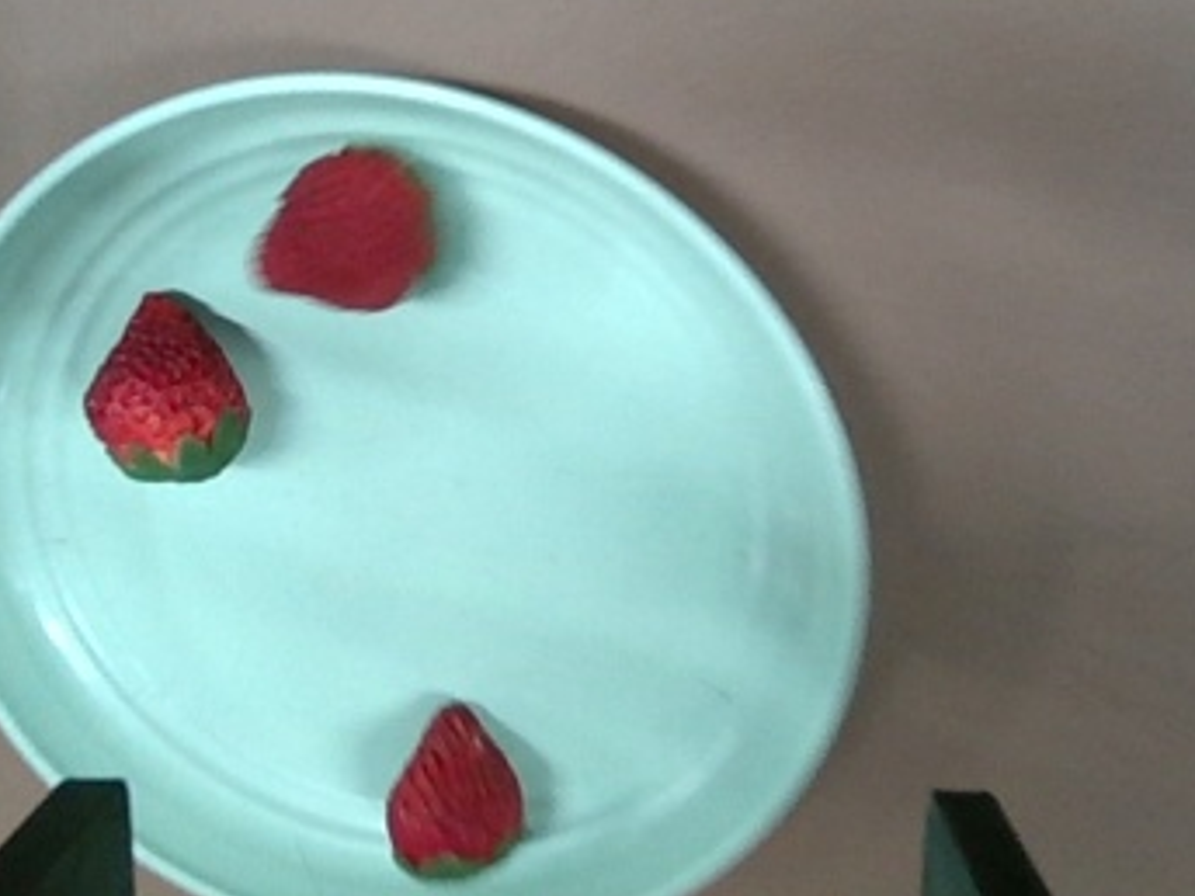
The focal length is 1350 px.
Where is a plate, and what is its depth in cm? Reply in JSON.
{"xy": [675, 658], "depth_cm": 29.7}
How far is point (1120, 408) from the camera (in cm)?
27.2
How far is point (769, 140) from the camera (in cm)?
26.3
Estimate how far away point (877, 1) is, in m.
0.25
